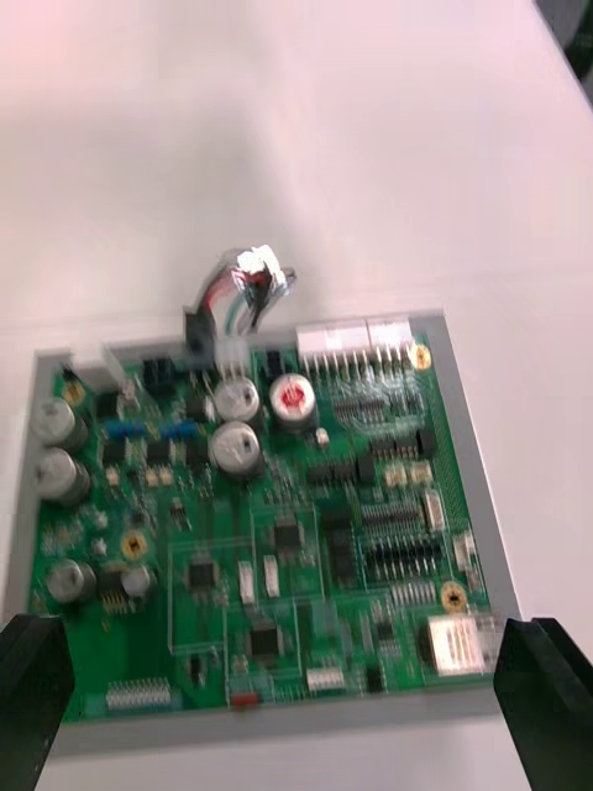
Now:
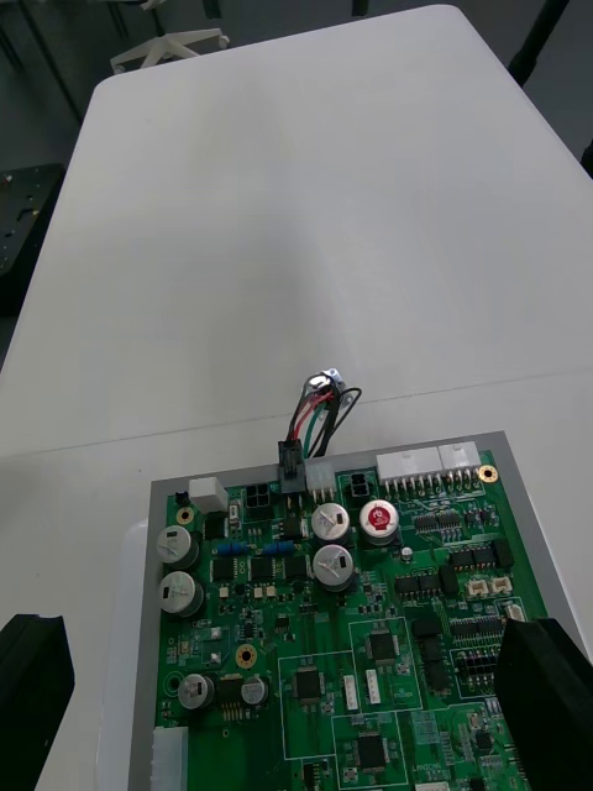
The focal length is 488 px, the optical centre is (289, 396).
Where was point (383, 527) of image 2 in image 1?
[297, 409]
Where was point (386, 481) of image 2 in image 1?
[305, 358]
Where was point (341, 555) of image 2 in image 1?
[245, 437]
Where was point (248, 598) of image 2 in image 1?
[142, 486]
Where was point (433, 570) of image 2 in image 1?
[349, 458]
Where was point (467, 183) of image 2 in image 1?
[438, 57]
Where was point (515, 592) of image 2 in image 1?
[436, 482]
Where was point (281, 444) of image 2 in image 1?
[189, 316]
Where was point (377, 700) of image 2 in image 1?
[276, 592]
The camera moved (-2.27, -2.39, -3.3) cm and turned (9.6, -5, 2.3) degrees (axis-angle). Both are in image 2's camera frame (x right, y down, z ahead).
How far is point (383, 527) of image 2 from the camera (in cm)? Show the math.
Same point in image 1: (297, 409)
Lens distortion: small
With the camera's turn undone = (297, 409) rotated by (-9.6, 5, -2.3) degrees = (343, 491)
Disparity in x = 343 - 383 = -40 px
Pixels from centre = 343 - 289 = 54 px
Depth = (focal length * move right - pixels from centre * move ahead) / disparity = (488 * (-2.27) - 54 * (-3.3)) / (-40) = (-1107.76 - (-178.2)) / (-40) = -929.56 / (-40) = 23.2 cm
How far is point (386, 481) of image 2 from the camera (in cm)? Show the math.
Same point in image 1: (305, 358)
Lens distortion: small
With the camera's turn undone = (305, 358) rotated by (-9.6, 5, -2.3) degrees = (348, 439)
Disparity in y = 439 - 481 = -42 px
Pixels from centre = 439 - 396 = 43 px
Depth = (focal length * move down - pixels from centre * move ahead) / disparity = (488 * (-2.39) - 43 * (-3.3)) / (-42) = (-1166.32 - (-141.9)) / (-42) = -1024.42 / (-42) = 24.4 cm
